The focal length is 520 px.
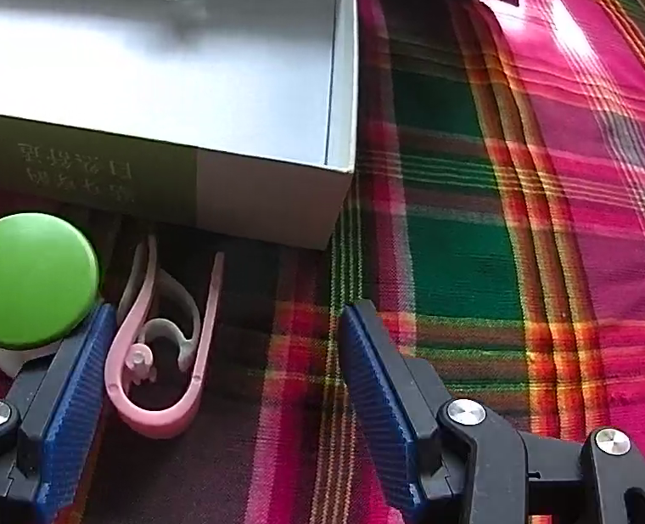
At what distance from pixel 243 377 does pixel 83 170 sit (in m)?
0.067

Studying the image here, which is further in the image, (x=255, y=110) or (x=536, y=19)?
(x=536, y=19)

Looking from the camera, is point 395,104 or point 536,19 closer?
point 395,104

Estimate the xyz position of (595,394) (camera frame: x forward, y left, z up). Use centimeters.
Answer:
(14.4, -8.6, -4.3)

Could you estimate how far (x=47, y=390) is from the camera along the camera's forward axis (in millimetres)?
79

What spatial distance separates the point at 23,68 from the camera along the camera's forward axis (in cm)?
16.5

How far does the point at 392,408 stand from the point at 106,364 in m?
0.064

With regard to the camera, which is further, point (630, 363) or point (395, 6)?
point (395, 6)

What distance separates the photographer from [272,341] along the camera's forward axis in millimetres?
134

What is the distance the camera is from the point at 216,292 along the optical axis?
135 mm

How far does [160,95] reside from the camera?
0.170m

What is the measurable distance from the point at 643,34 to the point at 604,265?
0.236 meters

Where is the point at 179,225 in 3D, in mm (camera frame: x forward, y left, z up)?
(145, 41, 10)

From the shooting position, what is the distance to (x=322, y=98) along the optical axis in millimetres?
183

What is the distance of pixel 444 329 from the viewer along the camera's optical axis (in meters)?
0.146

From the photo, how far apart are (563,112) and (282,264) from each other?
0.511 ft

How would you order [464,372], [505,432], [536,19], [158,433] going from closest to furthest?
1. [505,432]
2. [158,433]
3. [464,372]
4. [536,19]

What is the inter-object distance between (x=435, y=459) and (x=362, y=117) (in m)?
0.134

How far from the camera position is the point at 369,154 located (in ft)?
0.575

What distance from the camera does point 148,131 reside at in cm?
16.0

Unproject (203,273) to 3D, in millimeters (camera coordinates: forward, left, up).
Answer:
(140, 32, -3)

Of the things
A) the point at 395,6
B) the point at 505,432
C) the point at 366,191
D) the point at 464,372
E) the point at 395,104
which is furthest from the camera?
the point at 395,6

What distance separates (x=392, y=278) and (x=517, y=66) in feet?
0.465
